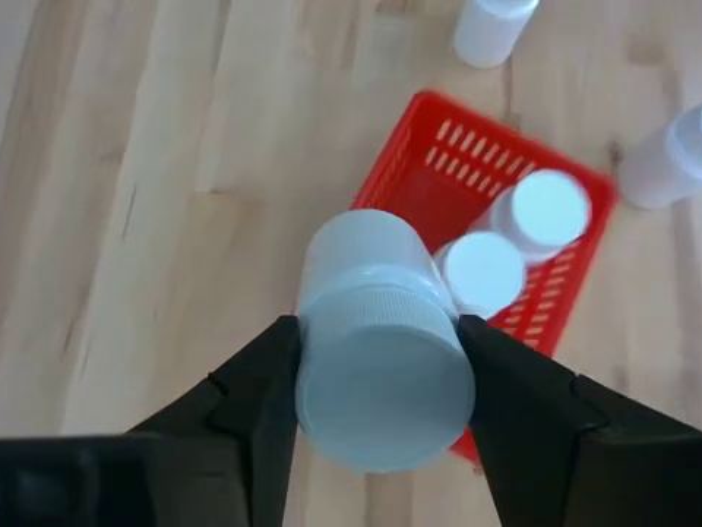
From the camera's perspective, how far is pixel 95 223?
27.6 cm

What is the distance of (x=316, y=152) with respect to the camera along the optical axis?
0.29 meters

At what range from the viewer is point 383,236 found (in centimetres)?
12.4

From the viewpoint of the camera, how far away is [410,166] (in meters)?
0.29

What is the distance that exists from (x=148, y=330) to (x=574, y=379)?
24.1 cm

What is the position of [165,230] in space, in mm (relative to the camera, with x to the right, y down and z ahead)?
(-109, -19, 278)

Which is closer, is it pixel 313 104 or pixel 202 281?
pixel 202 281

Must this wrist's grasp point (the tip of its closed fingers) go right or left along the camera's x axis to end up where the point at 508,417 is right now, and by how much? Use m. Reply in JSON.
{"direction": "right", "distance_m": 0.017}

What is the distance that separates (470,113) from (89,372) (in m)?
0.24

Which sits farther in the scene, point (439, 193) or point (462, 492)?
point (439, 193)

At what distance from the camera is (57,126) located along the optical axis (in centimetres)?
28.8

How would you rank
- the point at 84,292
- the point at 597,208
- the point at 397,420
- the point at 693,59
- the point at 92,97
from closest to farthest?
1. the point at 397,420
2. the point at 597,208
3. the point at 84,292
4. the point at 92,97
5. the point at 693,59

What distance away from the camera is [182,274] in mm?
272

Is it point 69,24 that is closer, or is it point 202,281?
point 202,281

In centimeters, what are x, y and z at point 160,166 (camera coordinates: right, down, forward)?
(-11.6, -5.9, 28.6)

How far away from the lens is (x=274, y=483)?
0.08 m

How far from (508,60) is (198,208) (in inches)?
8.82

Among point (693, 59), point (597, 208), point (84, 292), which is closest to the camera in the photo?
point (597, 208)

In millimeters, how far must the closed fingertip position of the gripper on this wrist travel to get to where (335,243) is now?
31

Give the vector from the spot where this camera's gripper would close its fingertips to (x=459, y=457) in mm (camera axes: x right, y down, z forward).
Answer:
(49, 87, 148)

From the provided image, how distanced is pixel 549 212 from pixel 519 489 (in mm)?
160

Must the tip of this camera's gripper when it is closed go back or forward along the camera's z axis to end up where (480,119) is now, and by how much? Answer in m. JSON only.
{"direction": "forward", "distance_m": 0.131}

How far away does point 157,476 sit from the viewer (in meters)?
0.04

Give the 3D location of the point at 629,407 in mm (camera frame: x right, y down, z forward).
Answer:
(39, 20, 66)

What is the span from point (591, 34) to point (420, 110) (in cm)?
17.0

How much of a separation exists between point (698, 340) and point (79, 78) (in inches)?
16.16

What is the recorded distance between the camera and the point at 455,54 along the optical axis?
0.31 metres
